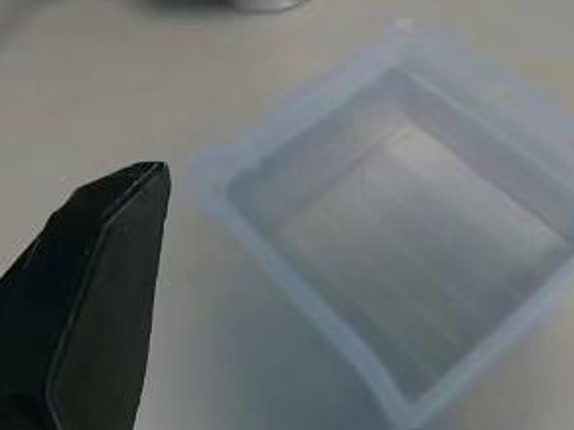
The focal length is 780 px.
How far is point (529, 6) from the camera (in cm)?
35.9
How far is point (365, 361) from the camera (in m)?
0.26
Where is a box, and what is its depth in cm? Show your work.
Pixel: (405, 245)
Opposite edges: (298, 306), (546, 101)
Apparent size = √((546 - 298)² + (306 - 101)²) = 322 px
Actual size ≈ 12.5 cm
Distance from the camera = focal length × actual size / apparent size = 780 × 12.5 / 322 = 30.3 cm
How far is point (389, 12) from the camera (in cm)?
37.3
